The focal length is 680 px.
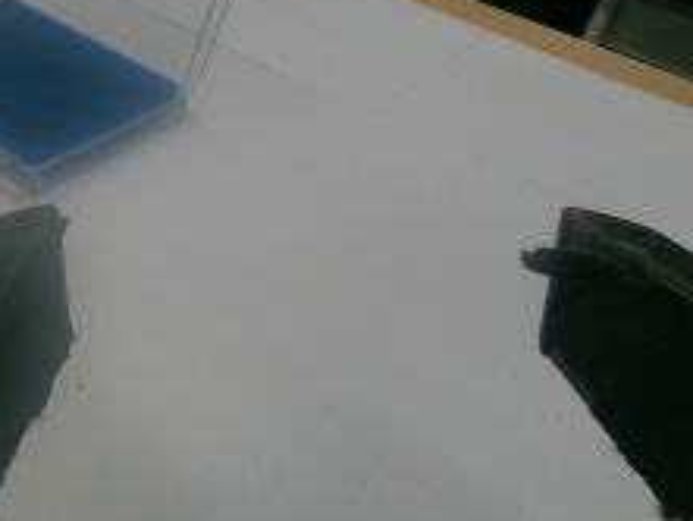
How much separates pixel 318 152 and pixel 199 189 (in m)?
0.06

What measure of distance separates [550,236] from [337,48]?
0.17 meters

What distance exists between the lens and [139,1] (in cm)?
32.7

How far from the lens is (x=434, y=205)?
0.992ft

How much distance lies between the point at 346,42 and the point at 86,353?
269 millimetres

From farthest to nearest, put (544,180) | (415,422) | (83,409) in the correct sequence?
1. (544,180)
2. (415,422)
3. (83,409)

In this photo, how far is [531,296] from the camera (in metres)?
0.27

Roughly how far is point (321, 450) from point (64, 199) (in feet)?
0.46

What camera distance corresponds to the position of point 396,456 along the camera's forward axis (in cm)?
20.6

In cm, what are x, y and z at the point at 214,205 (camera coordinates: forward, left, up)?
(27.0, 5.3, 2.2)

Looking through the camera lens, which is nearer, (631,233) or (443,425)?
(631,233)

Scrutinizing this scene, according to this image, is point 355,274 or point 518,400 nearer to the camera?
point 518,400

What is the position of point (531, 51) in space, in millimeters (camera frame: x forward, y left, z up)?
(449, -116, 134)

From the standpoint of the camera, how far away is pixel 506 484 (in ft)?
0.68

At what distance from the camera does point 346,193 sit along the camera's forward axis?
0.968ft

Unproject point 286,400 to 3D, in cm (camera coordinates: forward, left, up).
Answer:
(21.1, 1.9, -4.3)

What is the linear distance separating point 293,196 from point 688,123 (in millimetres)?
257

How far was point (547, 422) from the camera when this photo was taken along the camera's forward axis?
22.9cm

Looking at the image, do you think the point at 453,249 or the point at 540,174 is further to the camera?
the point at 540,174

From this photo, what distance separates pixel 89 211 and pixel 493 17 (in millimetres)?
379

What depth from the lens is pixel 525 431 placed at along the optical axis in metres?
0.22

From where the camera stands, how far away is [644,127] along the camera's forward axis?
40.0 cm

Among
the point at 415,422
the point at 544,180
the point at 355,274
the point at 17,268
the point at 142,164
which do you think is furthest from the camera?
the point at 544,180
